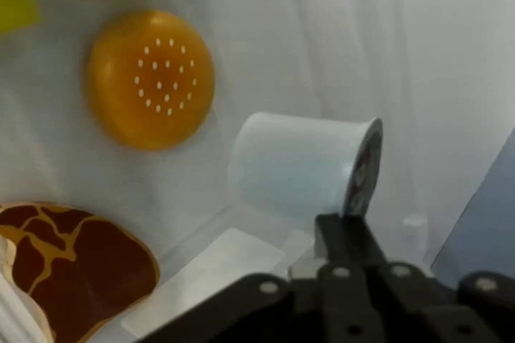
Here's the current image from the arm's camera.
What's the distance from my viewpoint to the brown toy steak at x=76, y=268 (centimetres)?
24.7 centimetres
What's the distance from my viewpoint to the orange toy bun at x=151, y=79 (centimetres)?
25.1 centimetres
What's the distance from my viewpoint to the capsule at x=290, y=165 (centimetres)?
17.9 centimetres
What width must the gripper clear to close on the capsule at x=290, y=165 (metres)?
0.054 metres
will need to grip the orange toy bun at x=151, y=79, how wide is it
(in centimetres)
6.9 centimetres
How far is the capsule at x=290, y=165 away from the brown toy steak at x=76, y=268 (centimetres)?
12.6 centimetres
